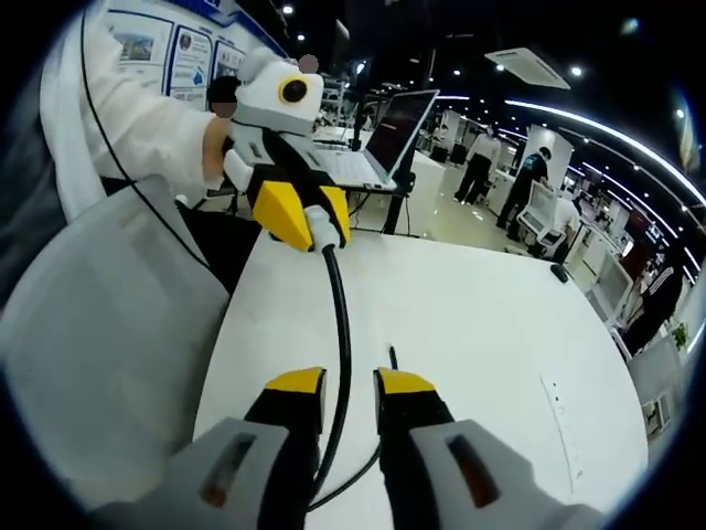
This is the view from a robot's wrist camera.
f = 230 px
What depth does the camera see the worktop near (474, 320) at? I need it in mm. 407
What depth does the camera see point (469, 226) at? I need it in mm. 2797
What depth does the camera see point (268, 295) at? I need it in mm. 376
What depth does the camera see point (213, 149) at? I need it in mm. 181
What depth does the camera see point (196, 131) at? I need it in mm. 174
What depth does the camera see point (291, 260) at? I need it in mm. 463
